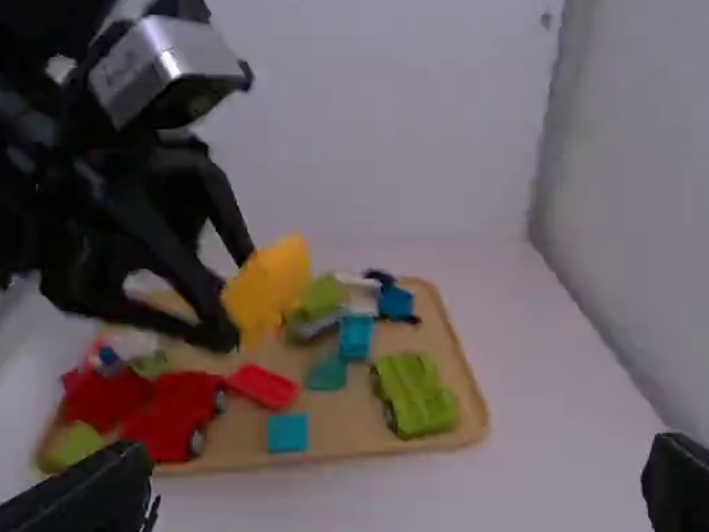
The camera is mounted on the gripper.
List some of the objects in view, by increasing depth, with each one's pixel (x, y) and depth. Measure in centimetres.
- green toy block: [80, 440], 40.1 cm
- red toy block: [169, 436], 41.3 cm
- red toy car: [172, 428], 41.9 cm
- blue toy block: [286, 433], 42.5 cm
- red toy car: [101, 401], 44.4 cm
- red toy block: [200, 395], 45.0 cm
- green toy car: [416, 401], 45.8 cm
- wooden tray: [348, 422], 46.4 cm
- red toy block: [273, 391], 47.9 cm
- green toy block: [328, 375], 50.4 cm
- green toy block: [324, 294], 54.4 cm
- blue toy block: [355, 330], 54.6 cm
- blue toy block: [394, 303], 59.1 cm

